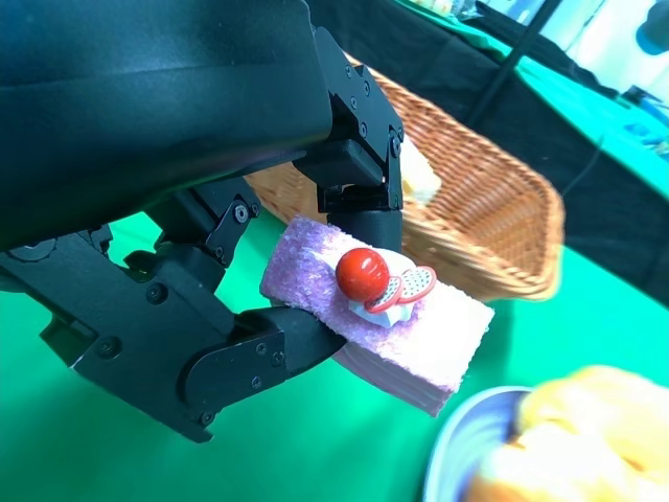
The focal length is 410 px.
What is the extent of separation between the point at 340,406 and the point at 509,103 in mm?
775

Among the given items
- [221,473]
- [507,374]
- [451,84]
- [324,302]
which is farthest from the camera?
[451,84]

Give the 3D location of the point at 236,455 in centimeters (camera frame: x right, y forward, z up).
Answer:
(-4.8, 18.6, -9.3)

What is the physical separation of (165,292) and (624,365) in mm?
407

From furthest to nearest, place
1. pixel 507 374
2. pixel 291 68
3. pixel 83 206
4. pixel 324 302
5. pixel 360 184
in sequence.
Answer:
pixel 507 374, pixel 360 184, pixel 324 302, pixel 291 68, pixel 83 206

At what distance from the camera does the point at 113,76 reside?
0.199 ft

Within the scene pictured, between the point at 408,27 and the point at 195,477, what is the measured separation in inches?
34.83

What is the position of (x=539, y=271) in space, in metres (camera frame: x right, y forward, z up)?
(0.119, 0.245, -0.012)

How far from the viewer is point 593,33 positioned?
5.048ft

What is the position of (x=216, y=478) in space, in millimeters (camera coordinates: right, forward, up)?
(-54, 176, -99)

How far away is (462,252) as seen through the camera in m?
0.22

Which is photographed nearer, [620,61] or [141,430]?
[141,430]

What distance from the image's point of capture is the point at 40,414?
0.552 ft

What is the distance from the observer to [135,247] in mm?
250

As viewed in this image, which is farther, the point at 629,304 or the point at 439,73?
the point at 439,73

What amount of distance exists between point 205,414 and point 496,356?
0.25 m

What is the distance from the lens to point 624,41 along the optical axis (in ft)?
4.87

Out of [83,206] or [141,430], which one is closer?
[83,206]

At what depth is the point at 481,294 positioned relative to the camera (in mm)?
245

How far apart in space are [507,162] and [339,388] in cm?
25.9

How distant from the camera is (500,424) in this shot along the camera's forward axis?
23.6 cm

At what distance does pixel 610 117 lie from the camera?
2.739 ft

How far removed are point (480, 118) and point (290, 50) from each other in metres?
0.84
